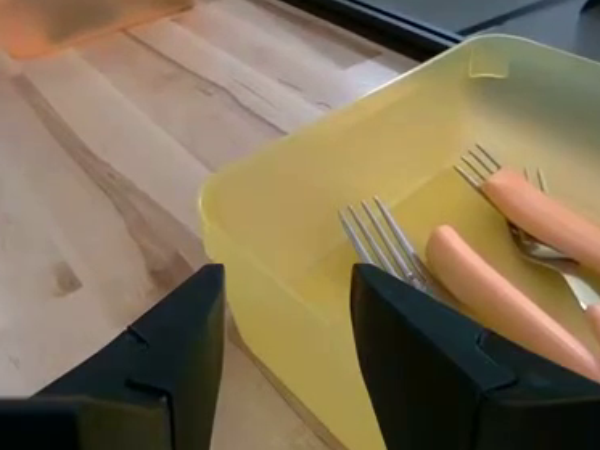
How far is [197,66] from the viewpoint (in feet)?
1.22

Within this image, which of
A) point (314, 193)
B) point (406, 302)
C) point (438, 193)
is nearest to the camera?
point (406, 302)

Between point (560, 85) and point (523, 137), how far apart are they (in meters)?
0.03

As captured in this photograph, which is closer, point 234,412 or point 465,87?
point 234,412

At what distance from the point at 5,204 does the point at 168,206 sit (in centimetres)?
8.7

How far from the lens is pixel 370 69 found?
1.204 feet

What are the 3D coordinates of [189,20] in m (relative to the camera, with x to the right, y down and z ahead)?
(-0.095, -0.174, 0.432)

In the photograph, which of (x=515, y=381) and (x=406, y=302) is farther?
(x=406, y=302)

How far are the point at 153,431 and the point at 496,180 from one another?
221 millimetres

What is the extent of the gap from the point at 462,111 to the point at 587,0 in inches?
114.12

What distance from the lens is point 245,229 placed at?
19.3cm

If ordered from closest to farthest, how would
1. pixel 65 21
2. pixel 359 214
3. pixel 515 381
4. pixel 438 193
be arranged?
pixel 515 381
pixel 359 214
pixel 438 193
pixel 65 21

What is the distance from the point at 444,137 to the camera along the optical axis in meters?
0.27

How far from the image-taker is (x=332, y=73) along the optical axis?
36.6cm

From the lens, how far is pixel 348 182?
0.746ft

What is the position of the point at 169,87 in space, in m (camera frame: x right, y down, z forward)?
(-0.090, -0.095, 0.350)

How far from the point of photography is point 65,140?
0.994ft

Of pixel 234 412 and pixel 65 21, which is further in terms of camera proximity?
pixel 65 21

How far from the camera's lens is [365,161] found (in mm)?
229

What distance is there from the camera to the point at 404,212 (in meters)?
0.26

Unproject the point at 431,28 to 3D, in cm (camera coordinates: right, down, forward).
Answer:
(9.2, -13.8, 37.1)

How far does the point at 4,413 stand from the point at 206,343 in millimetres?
45

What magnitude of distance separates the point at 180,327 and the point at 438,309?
0.134 ft
